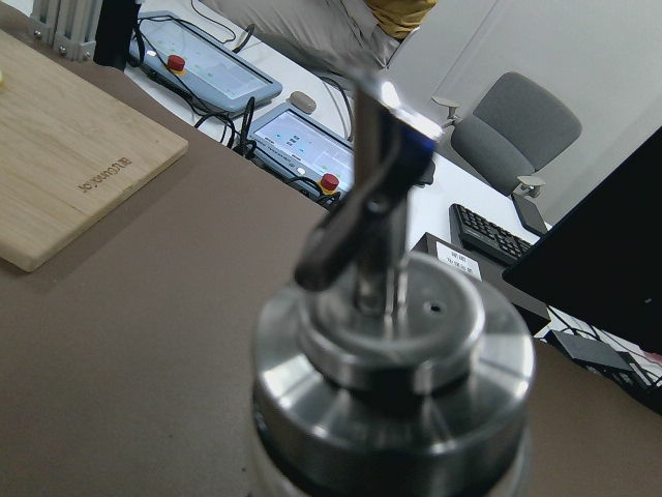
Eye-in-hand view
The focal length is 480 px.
The depth gap between point 160,389 and the farther point 304,78 is 0.821 metres.
Depth comparison of point 29,247 and point 538,47: the farther is point 538,47.
Of point 627,364 and point 328,69, the camera is closer to point 627,364.
Seen from the camera, point 500,63 lies at a depth of 2.189 metres.
Point 304,78 and point 29,247 sit about 0.921 metres from each other.
The distance from point 328,69 to point 500,63 is 1.163 metres.
